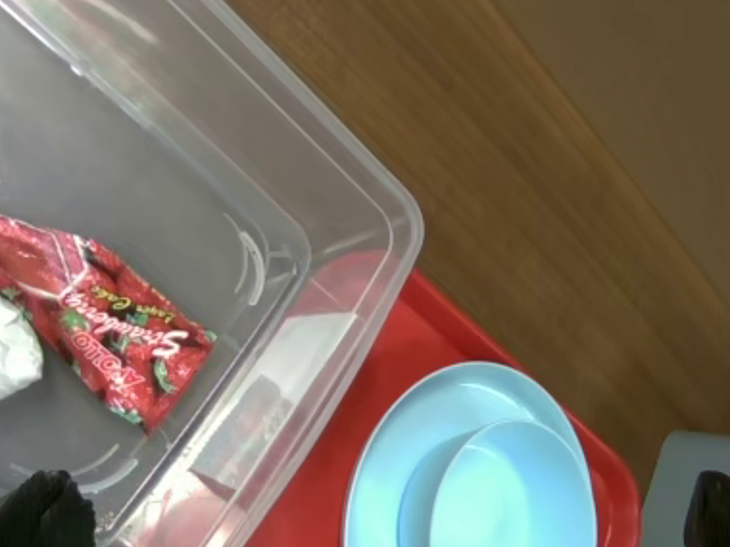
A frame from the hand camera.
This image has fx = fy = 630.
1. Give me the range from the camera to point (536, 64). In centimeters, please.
49 centimeters.
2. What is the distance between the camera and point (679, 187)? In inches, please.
20 inches.
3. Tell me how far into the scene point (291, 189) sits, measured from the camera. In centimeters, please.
31 centimeters.
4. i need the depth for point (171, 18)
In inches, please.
10 inches.
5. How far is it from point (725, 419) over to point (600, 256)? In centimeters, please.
20 centimeters.
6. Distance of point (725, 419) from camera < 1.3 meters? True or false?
True.
